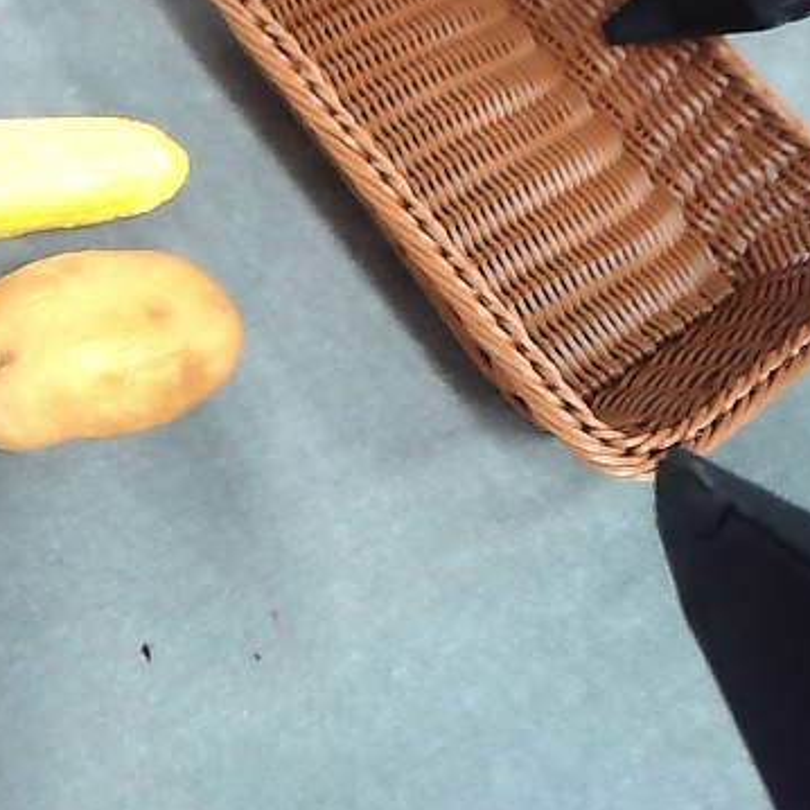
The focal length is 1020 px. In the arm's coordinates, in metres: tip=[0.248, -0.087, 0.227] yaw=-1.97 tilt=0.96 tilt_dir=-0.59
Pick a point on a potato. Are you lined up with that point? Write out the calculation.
Potato: pixel (91, 348)
Where the gripper would land, going straight down: (132, 749)
Gap right in the picture: about -0.028 m
Gap up in the picture: about 0.100 m
Picture right, in the arm's axes = (cos(yaw), sin(yaw)) = (cos(-1.97), sin(-1.97)) = (-0.389, -0.921)
Picture up, in the arm's axes = (-sin(yaw), cos(yaw)) = (0.921, -0.389)
Move = gap right * picture right + gap up * picture up = -0.028 * (-0.389, -0.921) + 0.100 * (0.921, -0.389) = (0.103, -0.013) m
Goal = tip + move = (0.248, -0.087) + (0.103, -0.013) = (0.351, -0.100) m
Length of the move = sqrt(0.103^2 + (-0.013)^2) = 0.104 m
Lined up (within 0.02 m)? 0.104 >= 0.02, so no
